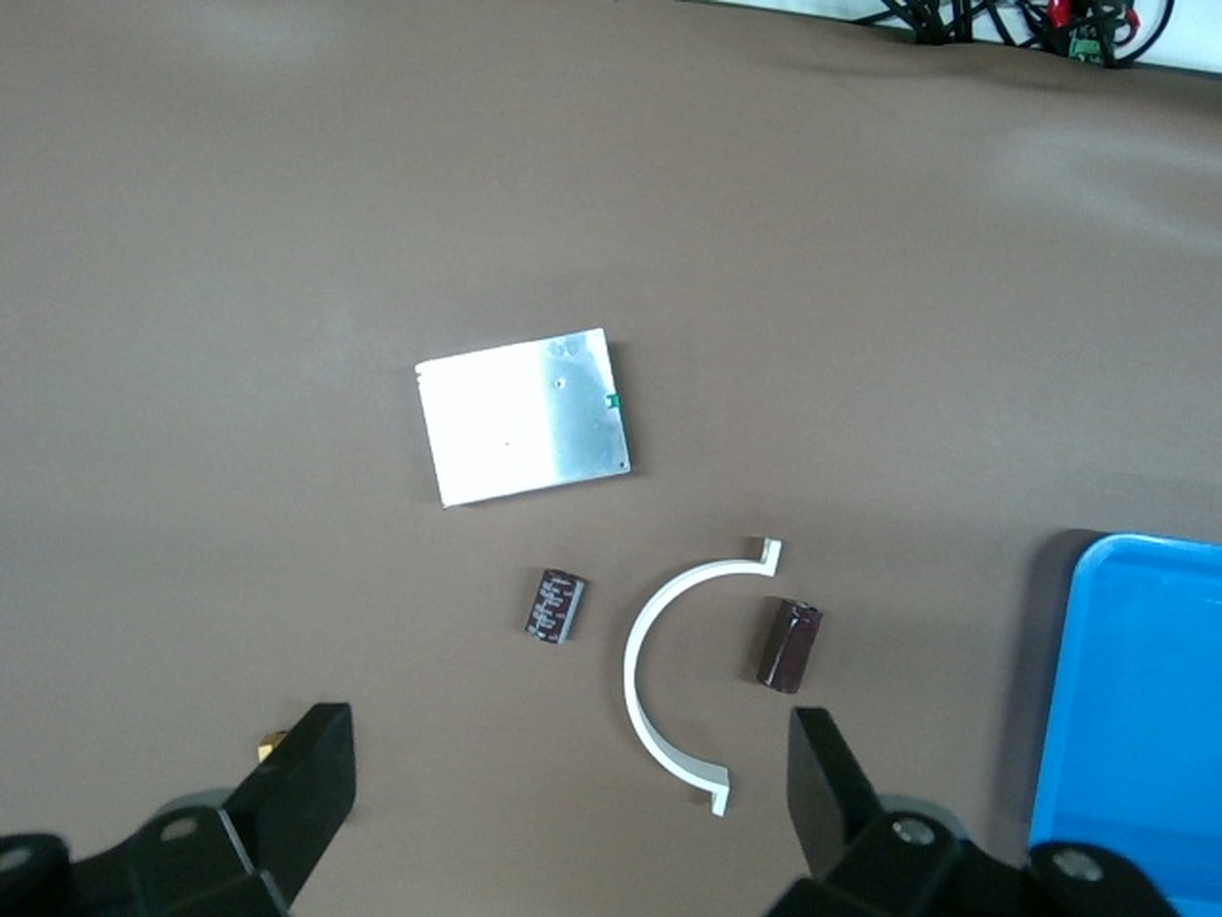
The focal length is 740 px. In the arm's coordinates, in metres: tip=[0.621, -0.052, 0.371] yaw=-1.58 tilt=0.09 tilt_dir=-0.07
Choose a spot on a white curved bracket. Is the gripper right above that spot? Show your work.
White curved bracket: pixel (634, 663)
Going straight down, the gripper lands at: (602, 555)
Gap right in the image ~ 0.022 m
Gap up in the image ~ -0.074 m
Image right, in the arm's axes = (cos(yaw), sin(yaw)) = (cos(-1.58), sin(-1.58)) = (-0.009, -1.000)
Image up, in the arm's axes = (-sin(yaw), cos(yaw)) = (1.000, -0.009)
Move = gap right * image right + gap up * image up = 0.022 * (-0.009, -1.000) + (-0.074) * (1.000, -0.009) = (-0.074, -0.021) m
Goal = tip + move = (0.621, -0.052) + (-0.074, -0.021) = (0.547, -0.073) m
Distance to move = sqrt((-0.074)**2 + (-0.021)**2) = 0.077 m
Lined up (within 0.02 m)? 0.077 >= 0.02, so no
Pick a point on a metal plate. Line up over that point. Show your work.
Metal plate: pixel (520, 413)
Going straight down, the gripper lands at: (602, 555)
Gap right in the image ~ -0.053 m
Gap up in the image ~ 0.102 m
Image right, in the arm's axes = (cos(yaw), sin(yaw)) = (cos(-1.58), sin(-1.58)) = (-0.009, -1.000)
Image up, in the arm's axes = (-sin(yaw), cos(yaw)) = (1.000, -0.009)
Move = gap right * image right + gap up * image up = -0.053 * (-0.009, -1.000) + 0.102 * (1.000, -0.009) = (0.102, 0.052) m
Goal = tip + move = (0.621, -0.052) + (0.102, 0.052) = (0.723, 0.000) m
Distance to move = sqrt(0.102**2 + 0.052**2) = 0.114 m
Lined up to begin with (within 0.02 m)? 0.114 >= 0.02, so no
